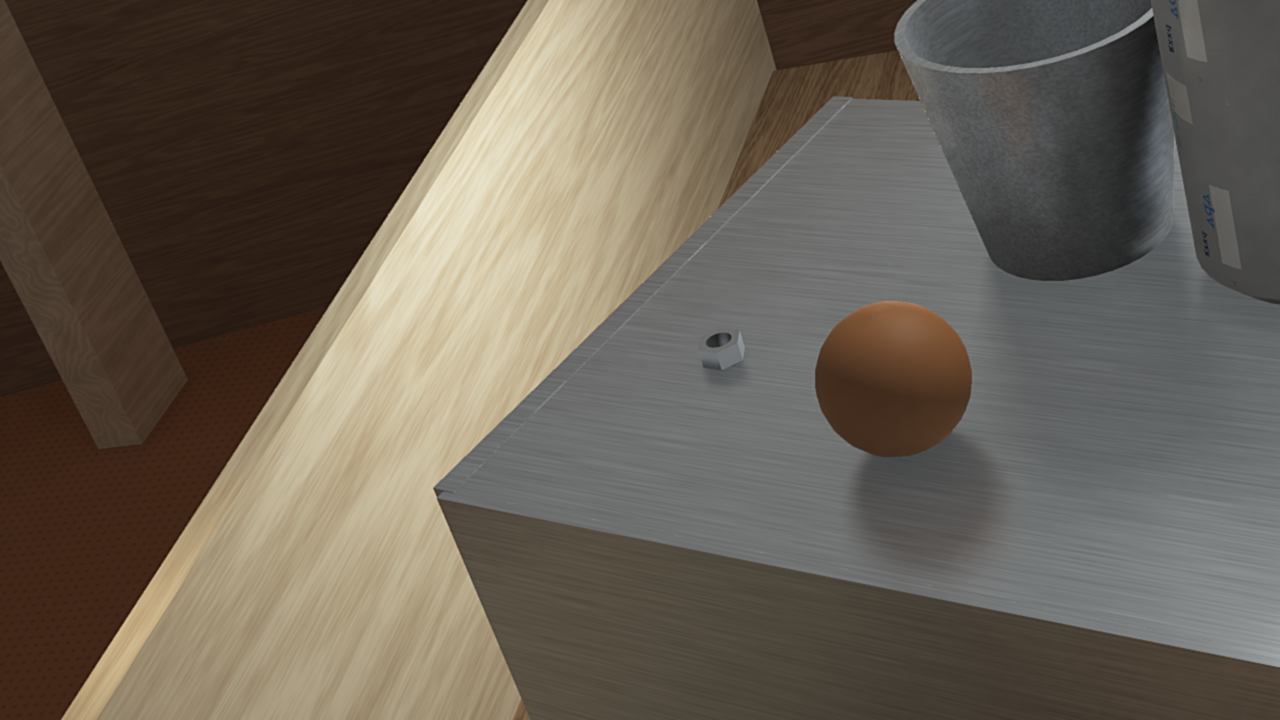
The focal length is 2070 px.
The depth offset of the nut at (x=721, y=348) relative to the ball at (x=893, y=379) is 9.0 cm.
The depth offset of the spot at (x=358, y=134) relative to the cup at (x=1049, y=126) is 290.9 cm.
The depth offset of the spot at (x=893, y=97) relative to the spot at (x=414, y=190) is 63.6 cm.
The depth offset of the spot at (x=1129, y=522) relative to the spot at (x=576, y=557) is -7.9 cm.
